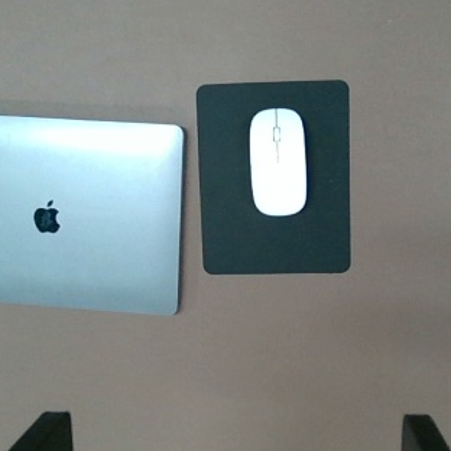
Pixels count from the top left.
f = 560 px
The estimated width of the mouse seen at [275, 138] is 6 centimetres.
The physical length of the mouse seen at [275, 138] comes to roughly 11 centimetres.
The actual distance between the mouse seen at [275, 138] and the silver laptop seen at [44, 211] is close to 27 centimetres.
